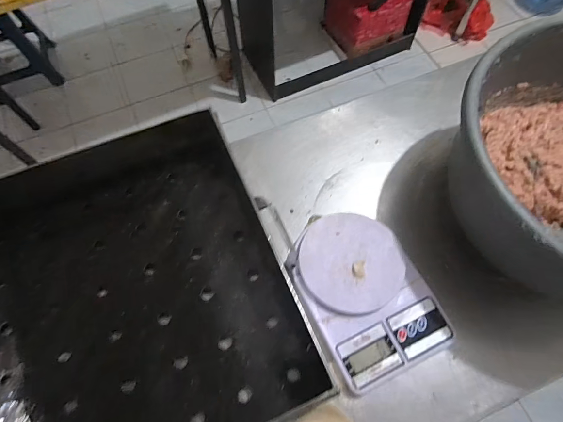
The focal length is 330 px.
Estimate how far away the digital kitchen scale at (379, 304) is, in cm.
42.5
